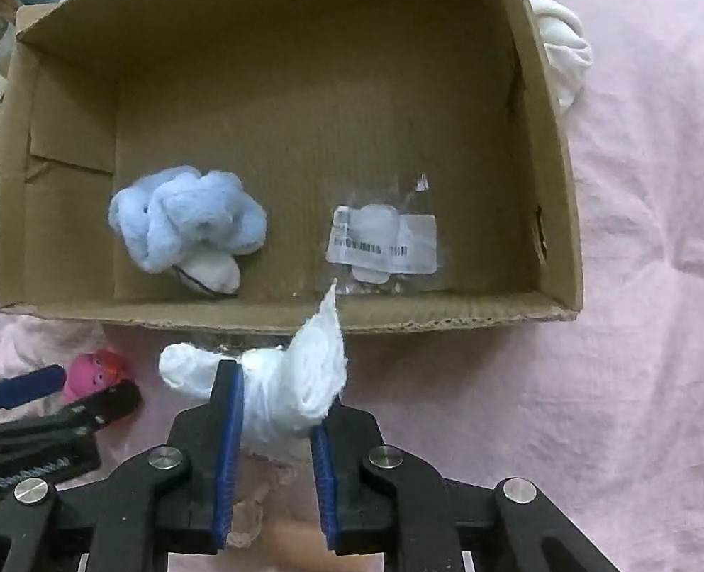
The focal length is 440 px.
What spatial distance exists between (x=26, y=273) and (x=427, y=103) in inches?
9.91

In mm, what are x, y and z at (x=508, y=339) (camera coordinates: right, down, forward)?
(71, 24, 186)

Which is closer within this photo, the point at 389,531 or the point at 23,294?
the point at 389,531

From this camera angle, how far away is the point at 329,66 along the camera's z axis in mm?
231

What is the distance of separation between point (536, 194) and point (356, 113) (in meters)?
0.112

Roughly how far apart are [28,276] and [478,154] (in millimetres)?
265

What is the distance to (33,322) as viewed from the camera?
0.282 metres

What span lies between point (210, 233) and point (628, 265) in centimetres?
21.0

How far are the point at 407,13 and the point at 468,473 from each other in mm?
240

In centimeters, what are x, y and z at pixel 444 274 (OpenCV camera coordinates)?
(4.5, -0.5, 21.1)

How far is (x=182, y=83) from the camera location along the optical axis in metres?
0.260

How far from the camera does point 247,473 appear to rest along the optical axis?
0.201 m

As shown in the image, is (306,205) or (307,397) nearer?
(307,397)

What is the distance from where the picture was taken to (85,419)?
168 millimetres

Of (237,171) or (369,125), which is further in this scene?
(237,171)

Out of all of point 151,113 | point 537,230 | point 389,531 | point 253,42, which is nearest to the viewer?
point 389,531

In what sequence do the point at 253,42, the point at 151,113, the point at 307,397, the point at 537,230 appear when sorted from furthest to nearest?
the point at 151,113, the point at 253,42, the point at 537,230, the point at 307,397

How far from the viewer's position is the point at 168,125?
26.4 centimetres

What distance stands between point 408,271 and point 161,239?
0.120 meters

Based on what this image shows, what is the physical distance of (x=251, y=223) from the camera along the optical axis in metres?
0.222

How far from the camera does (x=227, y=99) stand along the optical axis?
0.250 metres

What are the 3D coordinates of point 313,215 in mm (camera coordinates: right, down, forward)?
(-20, -38, 233)

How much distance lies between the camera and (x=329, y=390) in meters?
0.103
